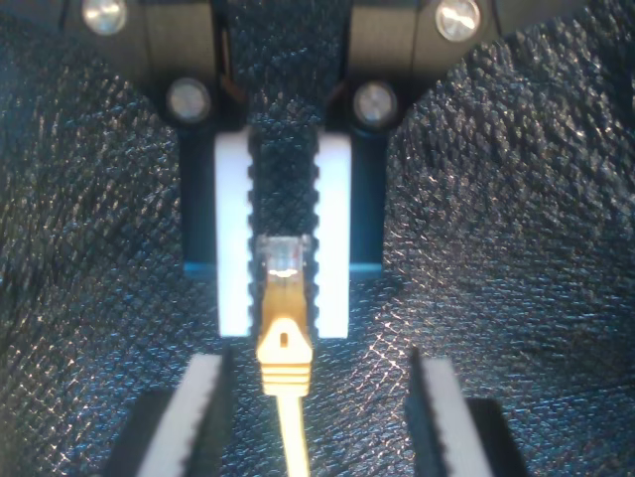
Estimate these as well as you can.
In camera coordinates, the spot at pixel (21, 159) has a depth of 42cm.
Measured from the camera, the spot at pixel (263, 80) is 41cm away.
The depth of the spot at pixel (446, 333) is 40cm.
